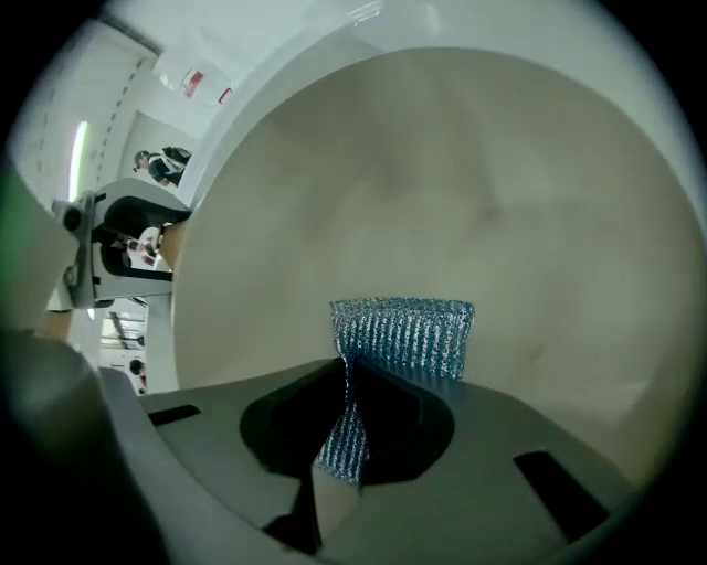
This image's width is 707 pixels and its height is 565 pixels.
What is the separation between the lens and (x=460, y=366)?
9.8 cm

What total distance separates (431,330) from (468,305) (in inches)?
1.28

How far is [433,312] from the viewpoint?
0.102 meters

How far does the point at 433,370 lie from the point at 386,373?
43mm

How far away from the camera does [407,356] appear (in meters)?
0.103

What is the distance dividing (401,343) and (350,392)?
0.158 ft

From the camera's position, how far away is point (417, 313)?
0.104 metres

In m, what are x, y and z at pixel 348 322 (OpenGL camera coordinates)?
(-0.003, -0.030, -0.113)

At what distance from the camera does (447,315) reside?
100 mm

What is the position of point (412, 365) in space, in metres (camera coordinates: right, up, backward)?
(0.040, -0.058, -0.101)

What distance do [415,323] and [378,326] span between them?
2.5cm

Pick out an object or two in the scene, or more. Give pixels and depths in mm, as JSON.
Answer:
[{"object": "blue scrubber", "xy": [404, 330], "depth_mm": 105}]

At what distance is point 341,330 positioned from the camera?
0.114m

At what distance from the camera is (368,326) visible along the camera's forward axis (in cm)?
10.9

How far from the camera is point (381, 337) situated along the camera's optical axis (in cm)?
10.7
